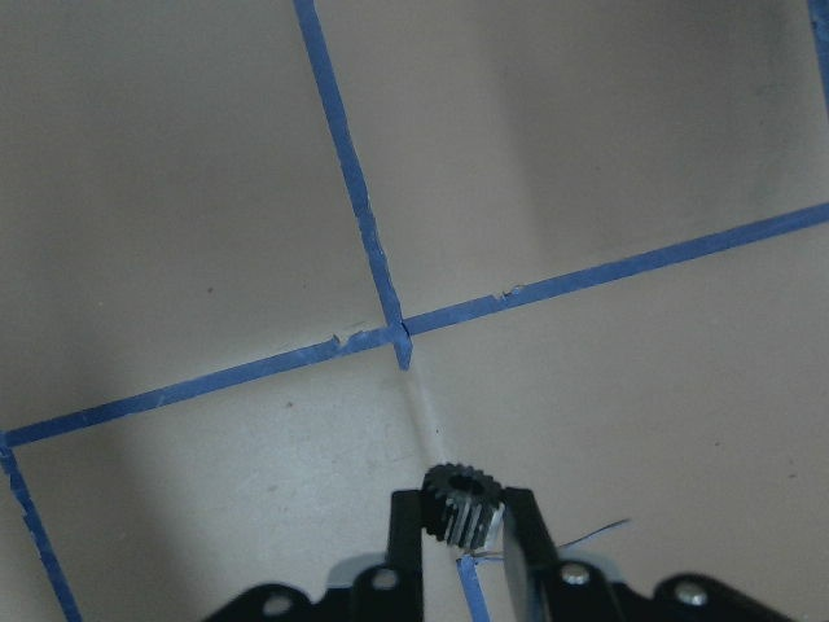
I need the width of the small black toothed bearing gear.
Answer:
~2.0 cm
Give the depth of the small black toothed bearing gear relative to the camera.
Answer:
~15.0 cm
